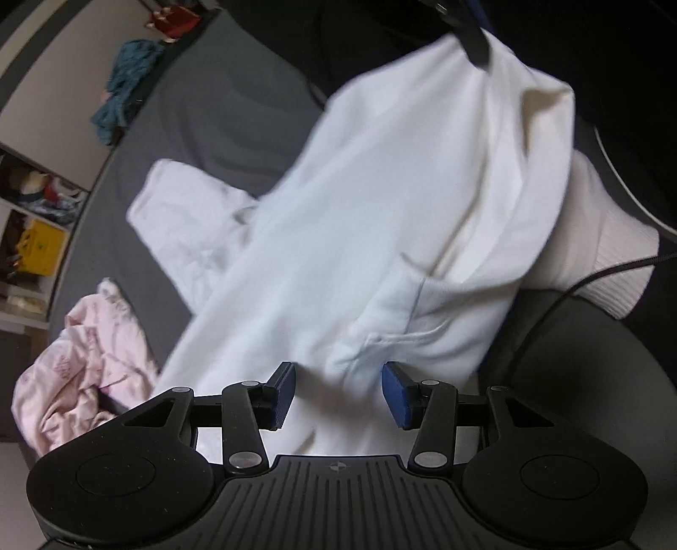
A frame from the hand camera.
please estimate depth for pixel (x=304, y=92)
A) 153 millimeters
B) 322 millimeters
B) 322 millimeters
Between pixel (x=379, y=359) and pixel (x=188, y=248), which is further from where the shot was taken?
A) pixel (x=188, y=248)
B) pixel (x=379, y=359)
A) pixel (x=188, y=248)
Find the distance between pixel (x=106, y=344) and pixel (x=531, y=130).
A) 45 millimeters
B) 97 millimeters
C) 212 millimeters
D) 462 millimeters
D) 462 millimeters
